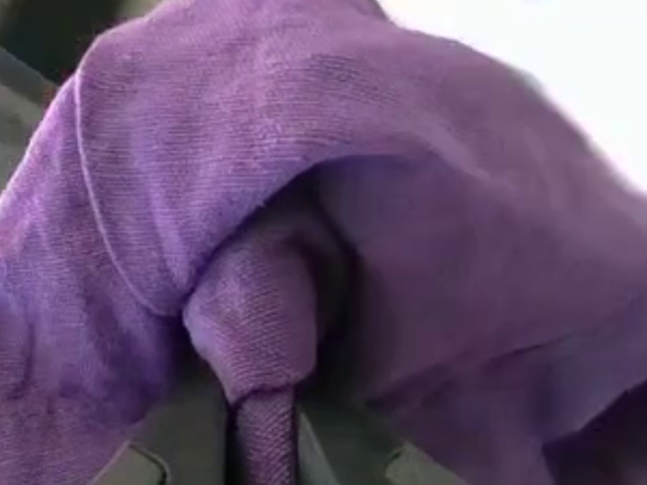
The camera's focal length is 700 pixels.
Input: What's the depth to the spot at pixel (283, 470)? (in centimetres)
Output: Estimated at 8.1 centimetres.
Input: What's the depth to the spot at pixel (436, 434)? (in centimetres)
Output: Estimated at 12.2 centimetres.
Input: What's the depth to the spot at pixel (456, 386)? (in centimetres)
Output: Estimated at 12.4 centimetres.
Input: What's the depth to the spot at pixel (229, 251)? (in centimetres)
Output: Estimated at 9.4 centimetres.
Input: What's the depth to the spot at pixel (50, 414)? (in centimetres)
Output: Estimated at 10.0 centimetres.
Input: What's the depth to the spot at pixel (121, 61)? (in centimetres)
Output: Estimated at 10.4 centimetres.
